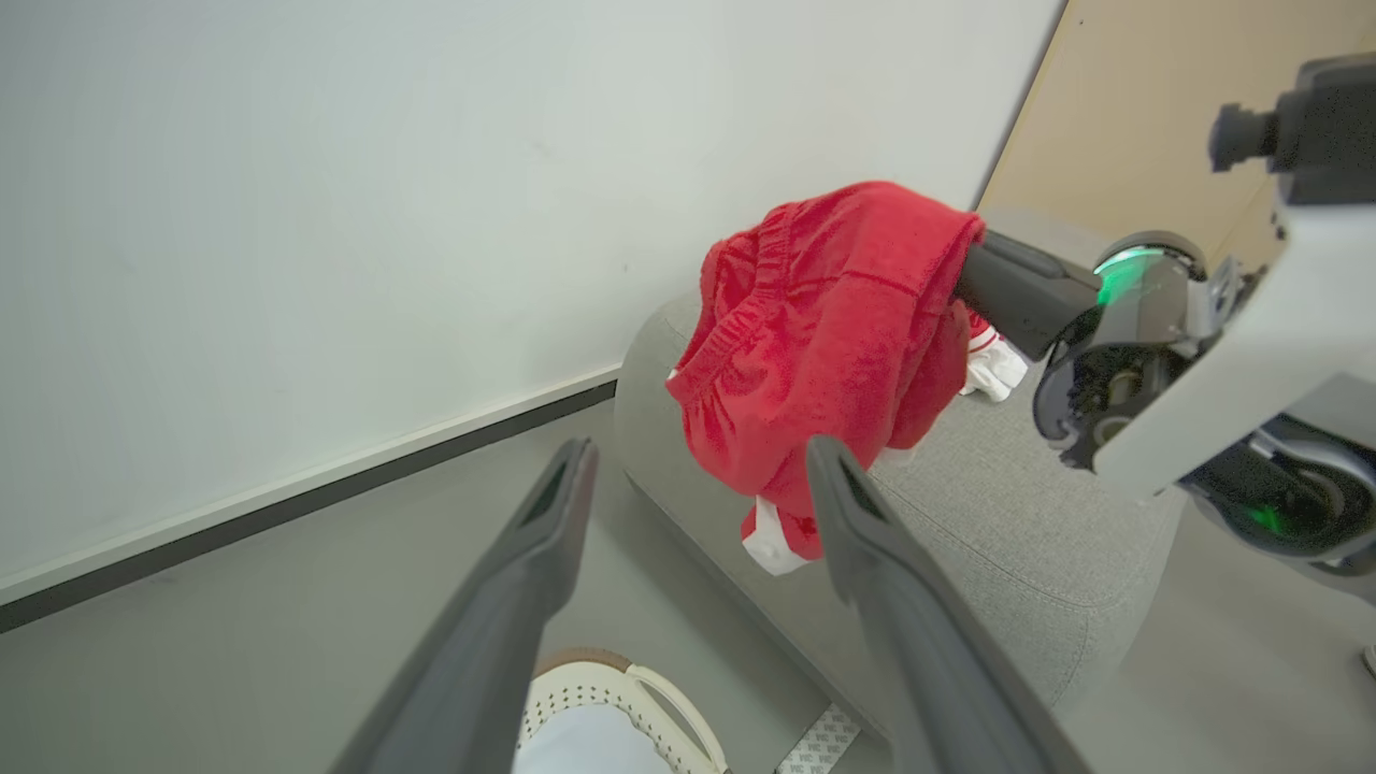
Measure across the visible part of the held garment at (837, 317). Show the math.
Actual size ≈ 15.2 cm
Edges: (707, 471), (936, 202)
Size in pixels = √((936 − 707)² + (471 − 202)²) = 353 px
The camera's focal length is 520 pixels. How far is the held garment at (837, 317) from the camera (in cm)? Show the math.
Depth = focal length × actual size / size in pixels = 520 × 15.2 / 353 = 22.4 cm
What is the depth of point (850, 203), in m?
0.20
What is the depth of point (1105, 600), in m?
0.39
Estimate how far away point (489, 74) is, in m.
0.57
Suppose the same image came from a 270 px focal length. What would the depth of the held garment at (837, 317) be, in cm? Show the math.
Depth = focal length × actual size / size in pixels = 270 × 15.2 / 353 = 11.6 cm
